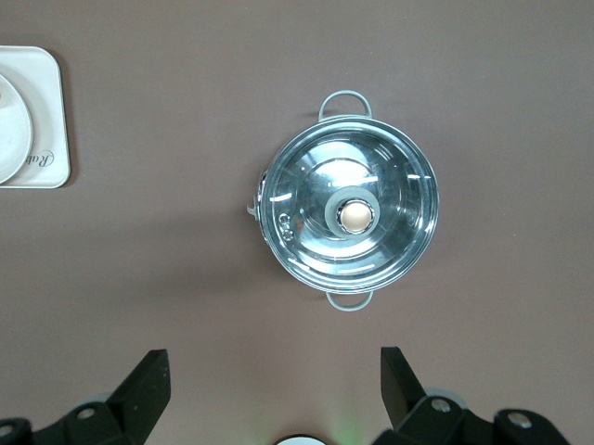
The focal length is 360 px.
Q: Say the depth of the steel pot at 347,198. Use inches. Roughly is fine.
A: ~18 inches
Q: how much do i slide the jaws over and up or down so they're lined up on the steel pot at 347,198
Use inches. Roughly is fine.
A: Right by 3 inches / up by 2 inches
